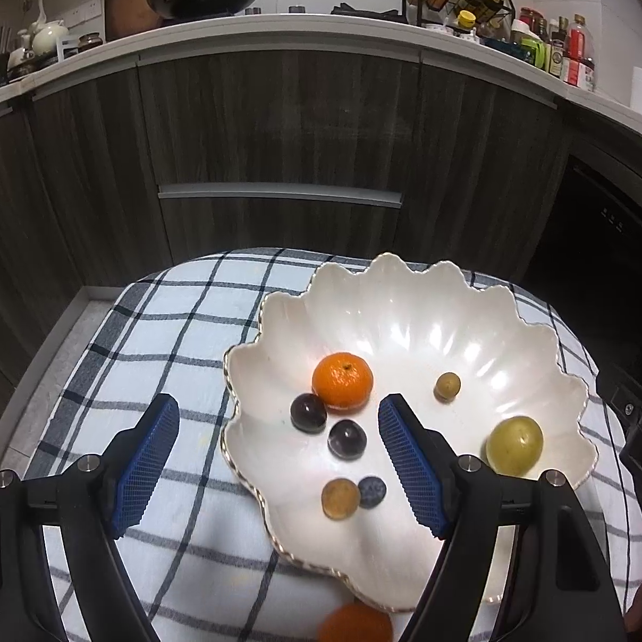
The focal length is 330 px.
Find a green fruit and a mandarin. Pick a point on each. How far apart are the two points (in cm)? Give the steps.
Green fruit: pixel (515, 446), depth ≈ 17.0 cm
Mandarin: pixel (342, 380), depth ≈ 22.8 cm
Offset in the image plane ≈ 12.8 cm
Depth offset = 22.8 - 17.0 = 5.8 cm
Distance = √(offset in the image plane² + depth offset²) = √(12.8² + 5.8²) = 14.1 cm
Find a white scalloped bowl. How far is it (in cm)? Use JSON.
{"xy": [415, 323], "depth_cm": 28.9}
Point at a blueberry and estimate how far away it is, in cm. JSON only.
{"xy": [371, 492], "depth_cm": 18.5}
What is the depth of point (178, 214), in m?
0.775
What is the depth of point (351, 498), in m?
0.175
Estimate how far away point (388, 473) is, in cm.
20.6
